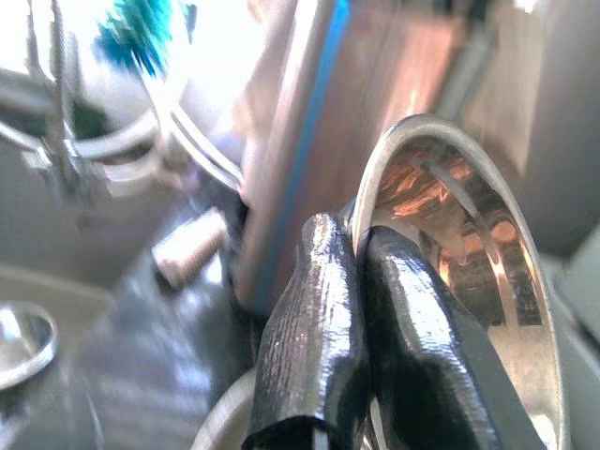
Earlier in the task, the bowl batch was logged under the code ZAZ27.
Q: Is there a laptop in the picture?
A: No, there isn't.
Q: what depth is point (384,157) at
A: roughly 10.3 centimetres
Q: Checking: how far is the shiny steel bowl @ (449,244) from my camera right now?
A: roughly 16.7 centimetres
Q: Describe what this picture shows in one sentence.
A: Two dark gripper fingers hold the rim of a shiny metal bowl, with a blurry metal work area and a small round metal dish behind.
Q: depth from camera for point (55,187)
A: roughly 34.0 centimetres
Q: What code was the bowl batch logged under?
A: ZAZ27
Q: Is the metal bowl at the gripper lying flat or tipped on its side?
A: It is tipped up on its side.
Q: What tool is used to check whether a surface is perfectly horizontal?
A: A spirit level.
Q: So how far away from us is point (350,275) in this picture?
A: roughly 6.9 centimetres
